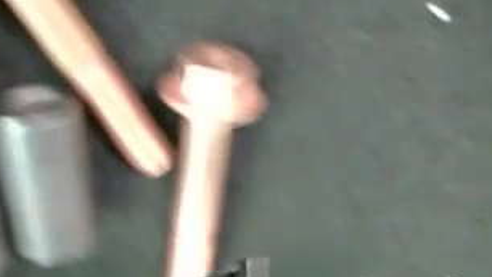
If this photo were rotated a full 360 degrees, would the copper-coloured hex flange bolt located at x=211, y=86 end up to the left or right of the dark cylinder located at x=36, y=123? Answer: right
Suppose a coordinate system puts the copper-coloured hex flange bolt located at x=211, y=86 at a higher x than the dark cylinder located at x=36, y=123. Toward which image side, left or right, does x increase? Answer: right
